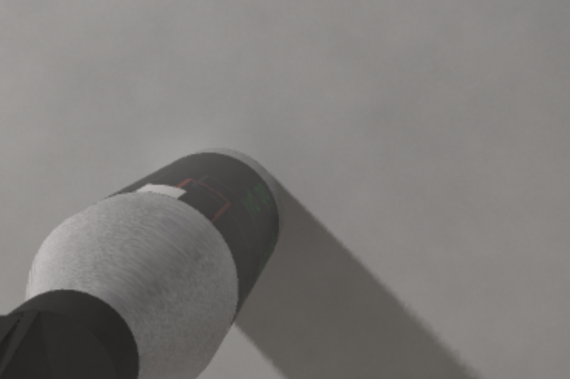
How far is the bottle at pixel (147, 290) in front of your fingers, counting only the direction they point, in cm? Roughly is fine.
The bottle at pixel (147, 290) lies ahead of the gripper tips, along the gripper axis, by 5 centimeters.
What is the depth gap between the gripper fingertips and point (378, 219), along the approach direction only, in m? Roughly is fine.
The gripper's remaining advance to be level with point (378, 219) is 0.17 meters.
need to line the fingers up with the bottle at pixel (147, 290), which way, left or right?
In this image, the bottle at pixel (147, 290) sits on the gripper's left.
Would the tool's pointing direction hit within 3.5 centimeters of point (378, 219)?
no
